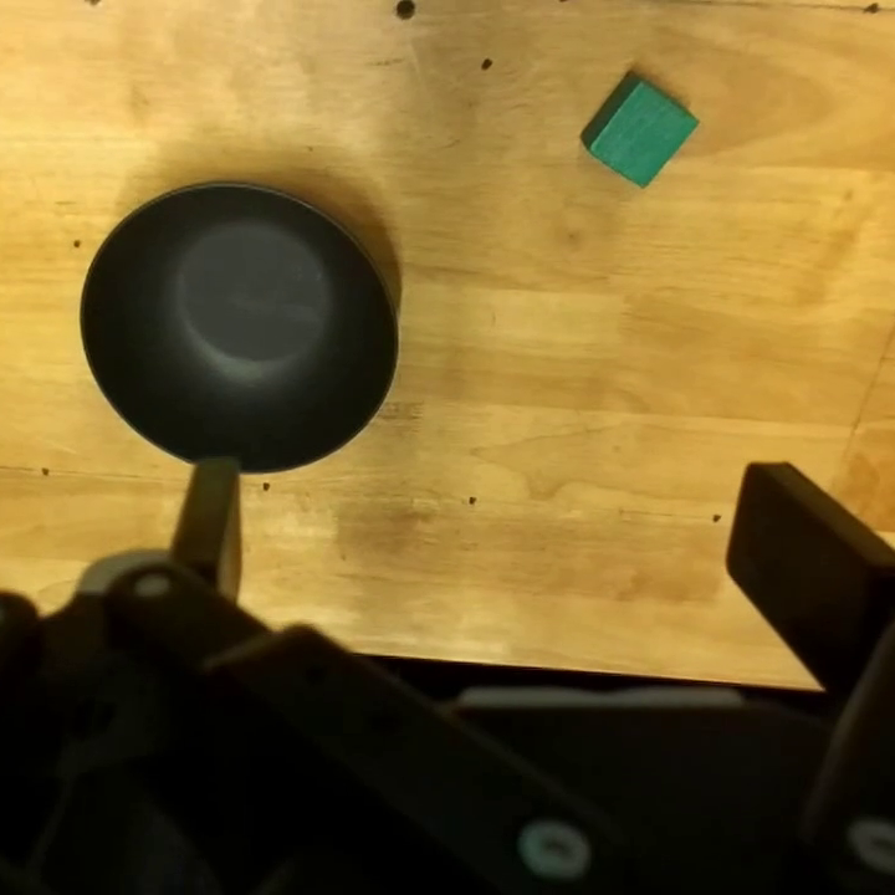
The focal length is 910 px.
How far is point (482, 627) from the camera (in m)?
0.650
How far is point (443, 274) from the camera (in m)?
0.522
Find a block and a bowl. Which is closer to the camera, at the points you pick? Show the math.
Block: pixel (639, 128), depth ≈ 44.9 cm
Bowl: pixel (241, 326), depth ≈ 54.9 cm
Comparison: 44.9 < 54.9
Closer to the camera: block
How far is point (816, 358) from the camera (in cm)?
52.3
